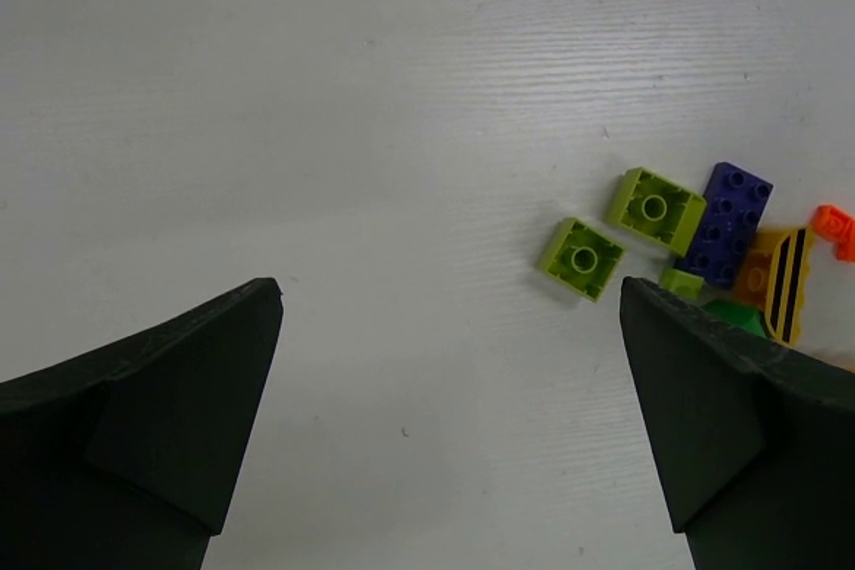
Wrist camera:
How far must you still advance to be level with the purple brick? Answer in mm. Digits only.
126
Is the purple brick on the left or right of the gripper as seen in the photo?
right
